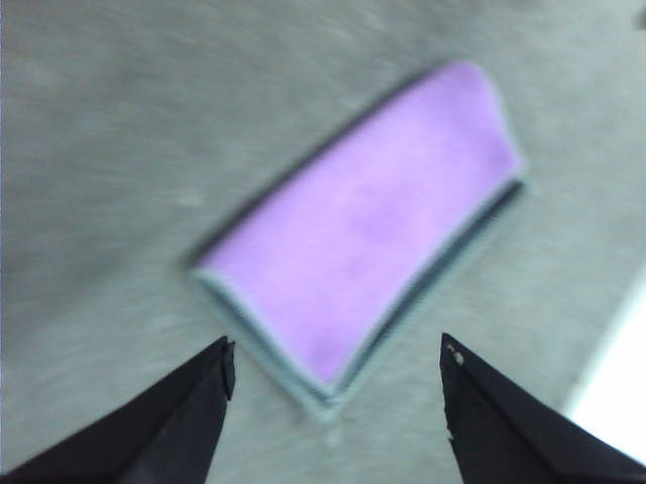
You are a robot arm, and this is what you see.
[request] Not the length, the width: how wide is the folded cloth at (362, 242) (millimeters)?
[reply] That'd be about 124 millimeters.
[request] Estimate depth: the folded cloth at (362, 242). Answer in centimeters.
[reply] Roughly 29.0 centimeters from the viewpoint.
